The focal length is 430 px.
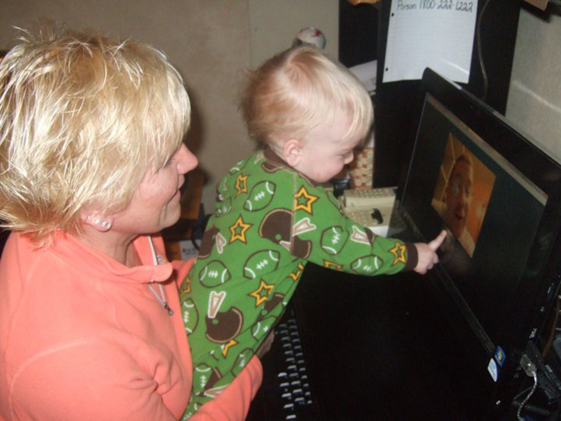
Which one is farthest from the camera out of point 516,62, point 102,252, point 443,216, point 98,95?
point 516,62

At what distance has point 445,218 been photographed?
0.79m

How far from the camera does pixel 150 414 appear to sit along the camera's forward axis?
0.61 m

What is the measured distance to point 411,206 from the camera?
0.96m

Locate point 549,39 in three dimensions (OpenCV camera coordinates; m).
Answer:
(0.53, -0.33, 0.85)

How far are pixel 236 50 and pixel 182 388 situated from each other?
1.24m

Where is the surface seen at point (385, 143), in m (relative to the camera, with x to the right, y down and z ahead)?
(0.28, -0.18, 1.16)

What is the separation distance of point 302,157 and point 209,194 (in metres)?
1.15

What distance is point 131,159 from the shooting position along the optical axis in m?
0.58

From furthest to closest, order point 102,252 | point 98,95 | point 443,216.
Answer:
point 443,216 > point 102,252 > point 98,95

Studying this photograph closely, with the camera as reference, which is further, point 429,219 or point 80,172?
point 429,219

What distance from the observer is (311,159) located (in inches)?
35.7

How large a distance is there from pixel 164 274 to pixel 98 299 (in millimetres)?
131

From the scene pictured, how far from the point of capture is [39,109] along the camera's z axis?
524 millimetres

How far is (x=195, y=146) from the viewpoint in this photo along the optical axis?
185cm

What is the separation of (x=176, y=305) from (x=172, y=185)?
0.32 m

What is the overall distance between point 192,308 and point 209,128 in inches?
42.7

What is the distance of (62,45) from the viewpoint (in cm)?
56

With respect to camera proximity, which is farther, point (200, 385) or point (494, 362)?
point (200, 385)

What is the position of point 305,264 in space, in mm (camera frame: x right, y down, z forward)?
(60, 126, 1020)

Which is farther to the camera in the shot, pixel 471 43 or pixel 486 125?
pixel 471 43

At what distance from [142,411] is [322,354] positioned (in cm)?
37

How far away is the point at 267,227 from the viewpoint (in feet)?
2.74
